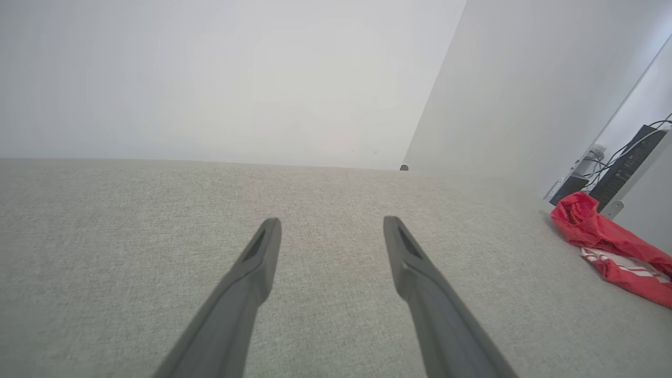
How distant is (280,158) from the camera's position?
610mm

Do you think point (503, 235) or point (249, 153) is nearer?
point (503, 235)

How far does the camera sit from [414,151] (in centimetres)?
74.8

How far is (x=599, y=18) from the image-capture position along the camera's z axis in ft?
2.284

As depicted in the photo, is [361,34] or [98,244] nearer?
[98,244]

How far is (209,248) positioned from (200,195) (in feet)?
0.270

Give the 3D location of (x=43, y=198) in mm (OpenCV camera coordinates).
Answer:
(-267, 16, 224)

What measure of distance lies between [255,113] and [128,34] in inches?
9.30

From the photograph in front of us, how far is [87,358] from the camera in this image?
0.432ft

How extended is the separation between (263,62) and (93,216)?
0.382 m

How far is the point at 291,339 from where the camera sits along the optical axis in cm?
16.5

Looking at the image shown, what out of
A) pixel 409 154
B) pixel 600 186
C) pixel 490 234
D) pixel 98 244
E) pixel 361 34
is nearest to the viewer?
pixel 98 244

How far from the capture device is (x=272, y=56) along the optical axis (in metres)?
0.489

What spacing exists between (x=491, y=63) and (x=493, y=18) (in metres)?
0.109

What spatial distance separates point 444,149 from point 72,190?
80.7 cm

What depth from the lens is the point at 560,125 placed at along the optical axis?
87.6 cm

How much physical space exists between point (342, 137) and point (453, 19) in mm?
359

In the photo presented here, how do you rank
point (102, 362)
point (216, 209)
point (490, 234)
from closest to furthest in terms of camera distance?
point (102, 362) → point (216, 209) → point (490, 234)

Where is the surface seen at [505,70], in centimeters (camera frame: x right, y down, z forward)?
(46.7, -30.5, 69.5)

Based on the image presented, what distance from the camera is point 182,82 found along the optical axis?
463 mm

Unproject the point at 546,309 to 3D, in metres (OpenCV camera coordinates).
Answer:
(0.205, 0.123, 0.241)

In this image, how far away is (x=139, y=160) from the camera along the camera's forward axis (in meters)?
0.330

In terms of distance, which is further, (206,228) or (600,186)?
(600,186)
